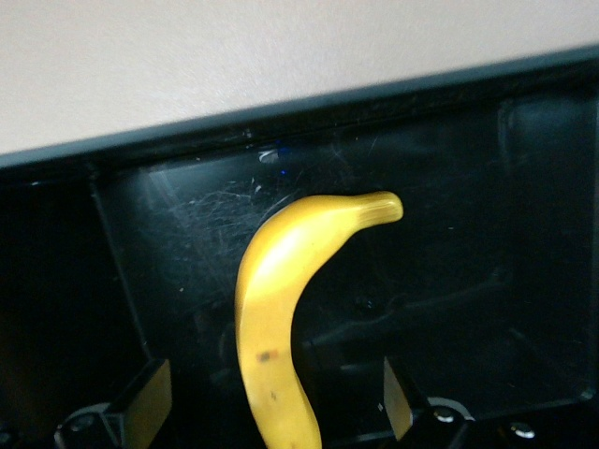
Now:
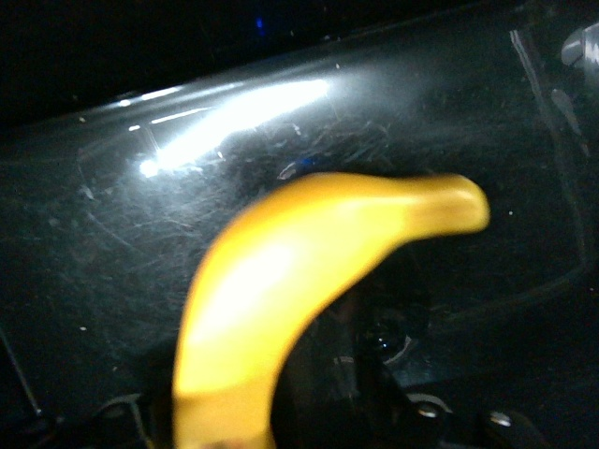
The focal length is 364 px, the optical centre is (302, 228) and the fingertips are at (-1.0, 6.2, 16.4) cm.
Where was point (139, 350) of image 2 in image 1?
[217, 305]
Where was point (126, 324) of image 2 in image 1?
[211, 288]
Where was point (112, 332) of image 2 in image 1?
[200, 293]
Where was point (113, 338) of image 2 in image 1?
[201, 296]
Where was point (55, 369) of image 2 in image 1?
[158, 317]
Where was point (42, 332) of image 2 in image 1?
[153, 291]
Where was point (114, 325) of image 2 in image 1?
[202, 288]
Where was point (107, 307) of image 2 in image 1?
[199, 276]
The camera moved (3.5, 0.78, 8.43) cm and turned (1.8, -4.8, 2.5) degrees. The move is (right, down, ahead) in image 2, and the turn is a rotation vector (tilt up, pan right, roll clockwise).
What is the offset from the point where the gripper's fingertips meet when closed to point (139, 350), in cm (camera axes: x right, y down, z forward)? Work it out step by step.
Same point in image 1: (217, 305)
Lens distortion: small
Without the rotation = (217, 305) rotated by (-1.8, 4.8, -2.5) degrees = (252, 319)
Shift in x = 252 - 139 = 113 px
Pixels from centre = 252 - 302 = -50 px
Depth = (focal length × move right - pixels from centre × move ahead) / shift = (364 × 3.5 - (-50) × 8.43) / 113 = (1274 - (-421.5)) / 113 = 1695.5 / 113 = 15.0 cm
Right of the camera = (x - centre x) × depth / focal length = (139 - 302) × 15.0 / 364 = -6.7 cm
Down from the camera = (y - centre y) × depth / focal length = (350 - 228) × 15.0 / 364 = 5.0 cm
Offset = (right, down, depth) - fingertips = (-6.7, 5.0, 15.0) - (-1.0, 6.2, 16.4) = (-5.7, -1.2, -1.4) cm
Between the fingers? no
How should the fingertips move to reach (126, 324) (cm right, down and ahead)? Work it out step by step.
Same point in image 1: (211, 288)
Lens distortion: small
Without the rotation = (211, 288) rotated by (-1.8, 4.8, -2.5) degrees = (245, 302)
Shift in x = 245 - 126 = 119 px
Pixels from centre = 245 - 302 = -57 px
Depth = (focal length × move right - pixels from centre × move ahead) / shift = (364 × 3.5 - (-57) × 8.43) / 119 = (1274 - (-480.51)) / 119 = 1754.51 / 119 = 14.7 cm
Right of the camera = (x - centre x) × depth / focal length = (126 - 302) × 14.7 / 364 = -7.1 cm
Down from the camera = (y - centre y) × depth / focal length = (324 - 228) × 14.7 / 364 = 3.9 cm
Offset = (right, down, depth) - fingertips = (-7.1, 3.9, 14.7) - (-1.0, 6.2, 16.4) = (-6.1, -2.3, -1.7) cm
Between the fingers? no
